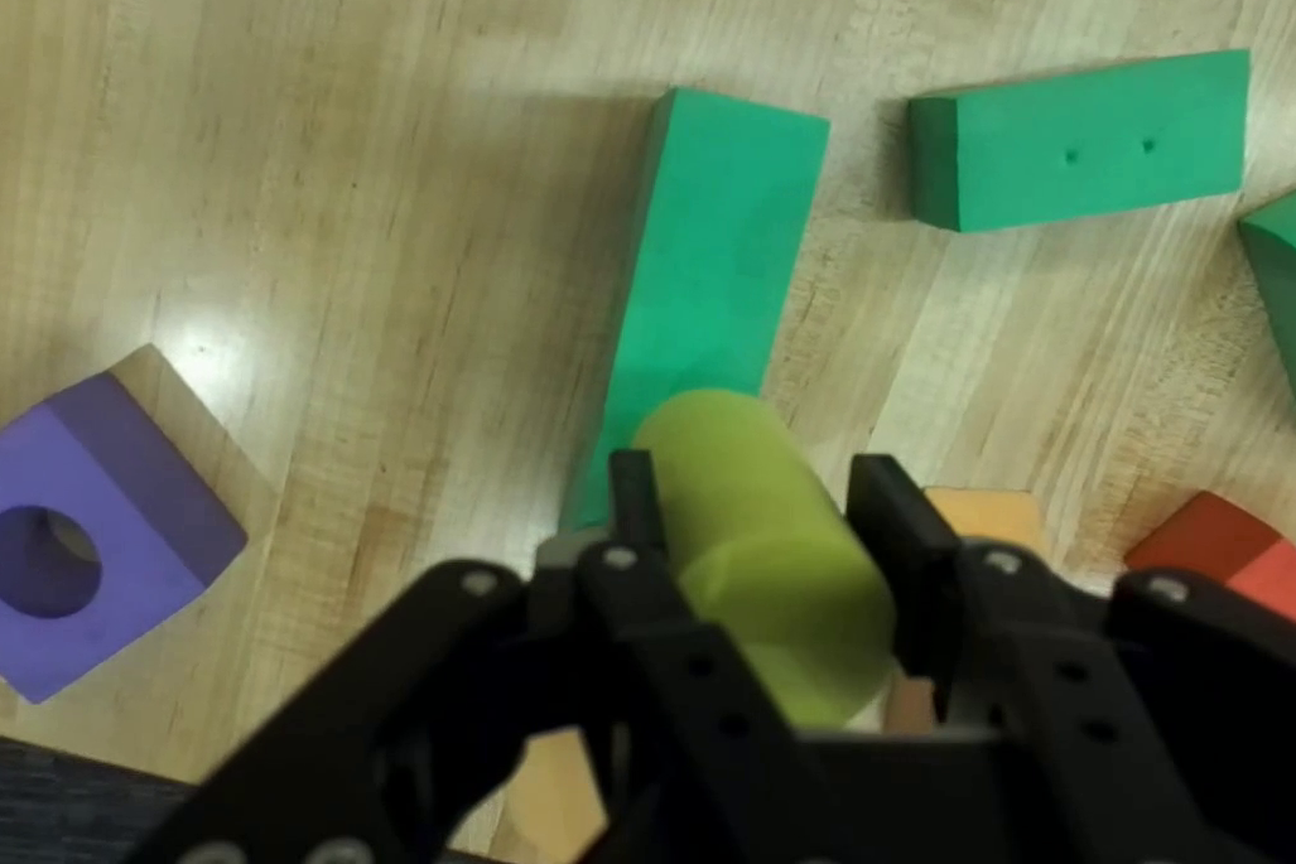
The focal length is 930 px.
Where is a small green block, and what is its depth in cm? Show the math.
Location: (1107, 140)
Edges: (1072, 75), (1093, 213)
Size in the image = sqrt((1093 - 1072)^2 + (213 - 75)^2) = 140 px
Real size ≈ 3.7 cm
Distance from the camera = focal length * real size / size in the image = 930 * 3.7 / 140 = 24.6 cm
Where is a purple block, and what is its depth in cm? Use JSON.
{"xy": [80, 462], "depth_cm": 27.7}
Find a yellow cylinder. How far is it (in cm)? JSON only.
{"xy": [775, 572], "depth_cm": 14.3}
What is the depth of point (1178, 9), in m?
0.27
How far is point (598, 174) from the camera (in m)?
0.29
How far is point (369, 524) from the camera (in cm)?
32.4
